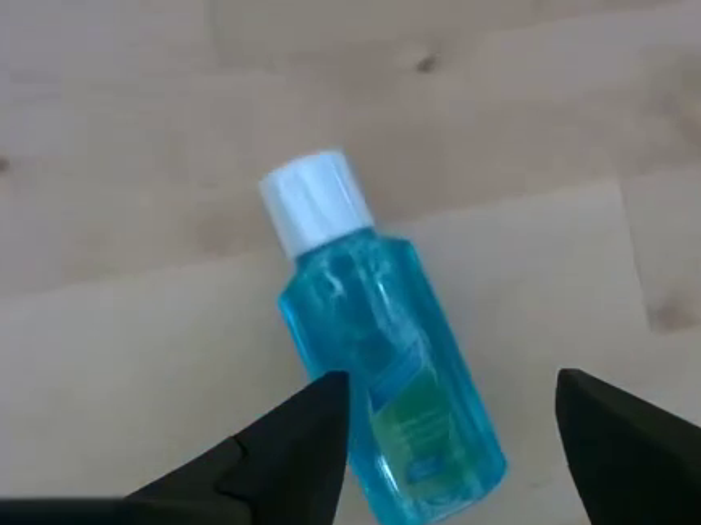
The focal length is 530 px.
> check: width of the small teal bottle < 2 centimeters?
no
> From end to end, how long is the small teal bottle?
9.7 centimeters
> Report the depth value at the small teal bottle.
12.4 centimeters
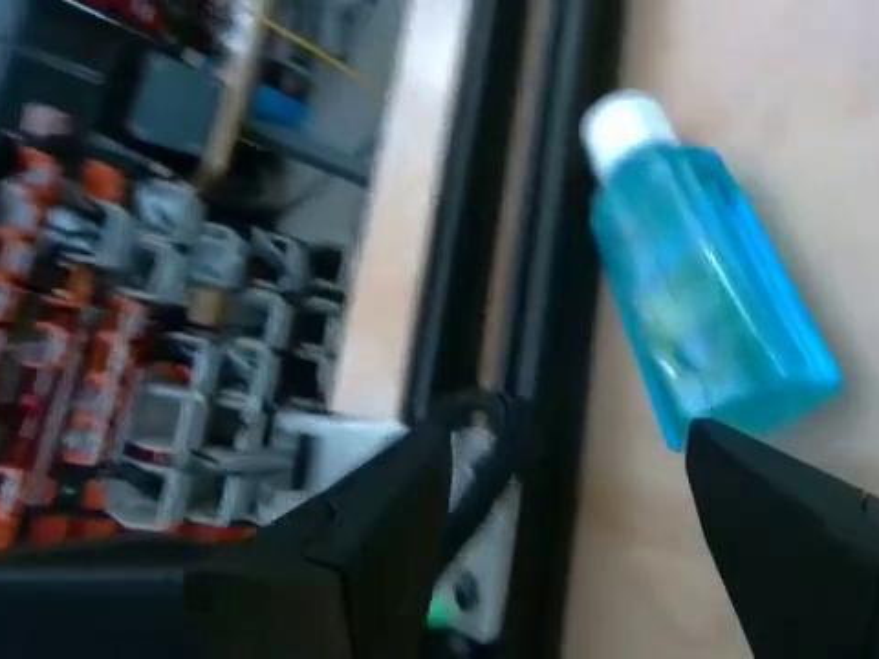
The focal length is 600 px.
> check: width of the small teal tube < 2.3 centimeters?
no
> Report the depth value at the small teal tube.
12.3 centimeters
